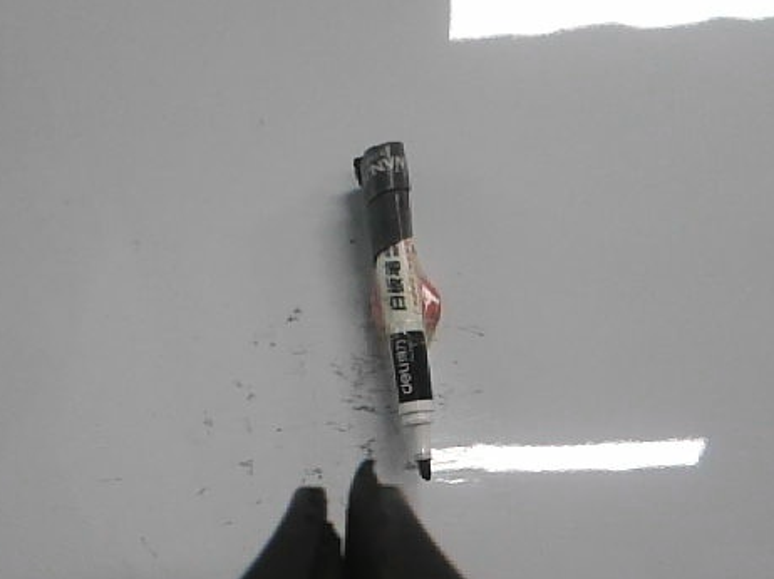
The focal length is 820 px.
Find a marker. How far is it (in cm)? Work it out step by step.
Pixel: (381, 169)
Opposite edges: (377, 146), (430, 465)
Size in the image = sqrt((430 - 377)^2 + (465 - 146)^2) = 323 px
Actual size ≈ 13.1 cm
Depth = focal length * actual size / size in the image = 820 * 13.1 / 323 = 33.3 cm
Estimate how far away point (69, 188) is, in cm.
36.5
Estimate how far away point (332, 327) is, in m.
0.353
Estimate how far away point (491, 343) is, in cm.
35.0
